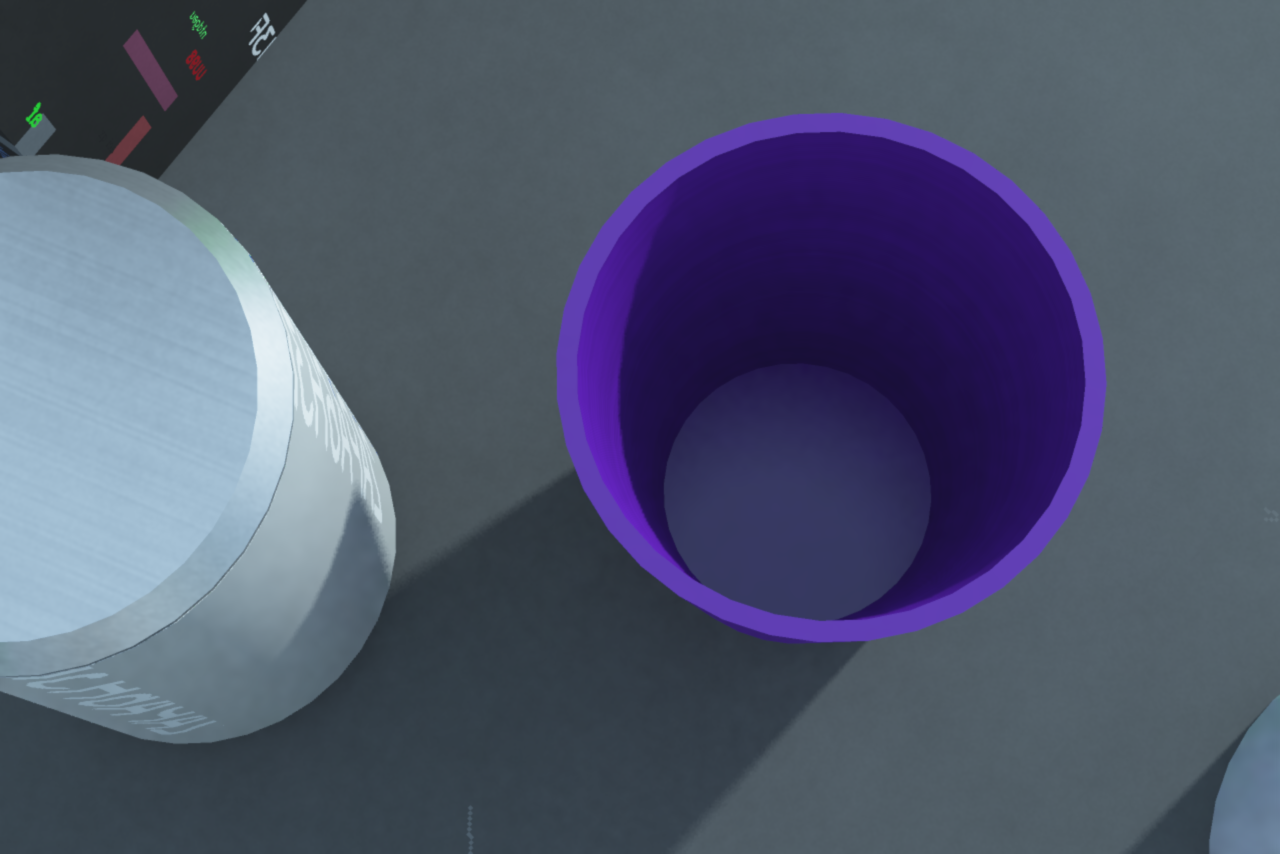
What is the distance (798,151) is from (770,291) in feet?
0.157

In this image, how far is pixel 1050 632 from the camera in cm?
37.1

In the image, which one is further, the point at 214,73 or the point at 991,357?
the point at 214,73

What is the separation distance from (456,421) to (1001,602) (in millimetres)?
108

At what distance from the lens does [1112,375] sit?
383 mm

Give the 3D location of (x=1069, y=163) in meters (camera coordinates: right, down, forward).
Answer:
(0.084, -0.052, 0.393)

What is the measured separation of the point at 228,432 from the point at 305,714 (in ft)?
0.373

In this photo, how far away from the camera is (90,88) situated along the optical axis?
35.1cm

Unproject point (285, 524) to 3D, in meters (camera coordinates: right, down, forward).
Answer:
(-0.050, 0.014, 0.282)

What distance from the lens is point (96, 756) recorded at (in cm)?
36.9

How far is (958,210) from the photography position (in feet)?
1.011

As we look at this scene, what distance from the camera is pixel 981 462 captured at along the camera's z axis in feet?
1.119

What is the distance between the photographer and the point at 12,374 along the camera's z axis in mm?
272

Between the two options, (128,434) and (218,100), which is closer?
(128,434)

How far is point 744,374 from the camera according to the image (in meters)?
0.380

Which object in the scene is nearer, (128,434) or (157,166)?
(128,434)

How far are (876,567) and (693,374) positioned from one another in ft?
0.162

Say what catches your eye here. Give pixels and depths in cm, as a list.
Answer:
- cup (830, 378): 37.9 cm
